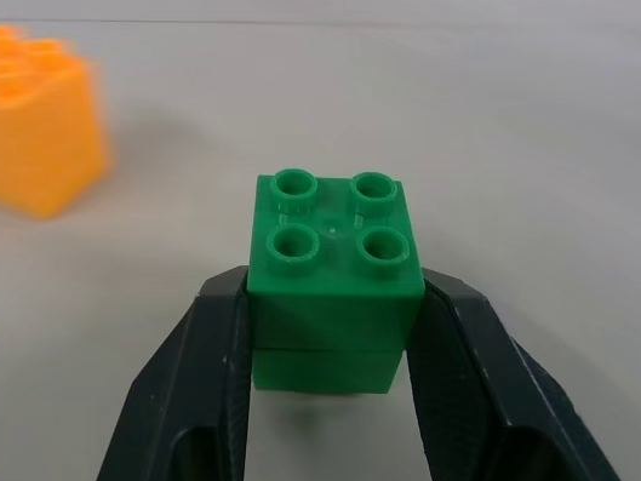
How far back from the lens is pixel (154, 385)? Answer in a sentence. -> The depth is 63 mm.
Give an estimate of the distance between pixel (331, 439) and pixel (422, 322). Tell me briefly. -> Looks like 30 mm.
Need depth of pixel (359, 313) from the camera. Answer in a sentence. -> Pixel (359, 313) sits about 85 mm away.
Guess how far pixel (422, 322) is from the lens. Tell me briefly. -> 85 mm, roughly.
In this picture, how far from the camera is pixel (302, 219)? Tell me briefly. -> Looks like 94 mm.
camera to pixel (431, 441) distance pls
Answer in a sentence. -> It's about 79 mm away.
